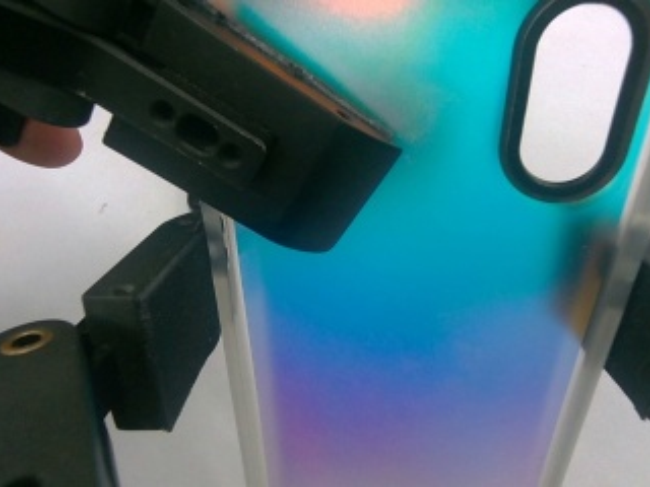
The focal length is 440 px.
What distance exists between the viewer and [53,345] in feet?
0.220

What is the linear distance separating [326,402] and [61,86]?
0.072 metres

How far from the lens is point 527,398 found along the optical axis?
0.283 ft

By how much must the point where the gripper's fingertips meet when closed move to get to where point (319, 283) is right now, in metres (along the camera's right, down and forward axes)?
(-0.018, 0.001, -0.033)

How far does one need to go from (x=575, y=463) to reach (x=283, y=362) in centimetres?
13.6

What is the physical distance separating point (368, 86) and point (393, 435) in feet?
0.238

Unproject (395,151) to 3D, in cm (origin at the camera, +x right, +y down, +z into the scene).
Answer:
(1.1, -1.5, 6.9)

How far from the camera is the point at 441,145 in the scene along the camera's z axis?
0.066 metres

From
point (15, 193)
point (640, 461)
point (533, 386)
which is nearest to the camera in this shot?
point (533, 386)

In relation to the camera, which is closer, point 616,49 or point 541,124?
point 541,124

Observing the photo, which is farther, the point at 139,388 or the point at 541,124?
the point at 541,124

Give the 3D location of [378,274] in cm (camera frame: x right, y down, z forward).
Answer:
(1.0, 0.5, 7.7)

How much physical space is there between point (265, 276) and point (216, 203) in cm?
1.5

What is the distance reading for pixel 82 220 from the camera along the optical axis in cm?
30.3

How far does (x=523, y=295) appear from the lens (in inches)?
2.99

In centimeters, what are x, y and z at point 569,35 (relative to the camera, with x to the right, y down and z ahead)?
(18.0, -15.4, 31.0)

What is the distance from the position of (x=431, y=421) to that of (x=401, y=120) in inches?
2.50

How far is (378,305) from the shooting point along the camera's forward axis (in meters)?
0.080

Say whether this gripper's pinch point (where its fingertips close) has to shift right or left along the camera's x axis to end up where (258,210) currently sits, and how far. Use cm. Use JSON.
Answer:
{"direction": "left", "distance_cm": 2.8}

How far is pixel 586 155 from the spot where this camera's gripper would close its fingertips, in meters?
0.195

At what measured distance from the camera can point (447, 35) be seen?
6.0cm

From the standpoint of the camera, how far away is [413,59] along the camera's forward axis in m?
0.062

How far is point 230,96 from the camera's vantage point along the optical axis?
6.3cm

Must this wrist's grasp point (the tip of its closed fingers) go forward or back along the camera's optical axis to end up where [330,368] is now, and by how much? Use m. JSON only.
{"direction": "back", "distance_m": 0.023}

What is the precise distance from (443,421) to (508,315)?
0.029m

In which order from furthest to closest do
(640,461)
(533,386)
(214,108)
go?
(640,461)
(533,386)
(214,108)

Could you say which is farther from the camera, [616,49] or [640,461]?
[616,49]
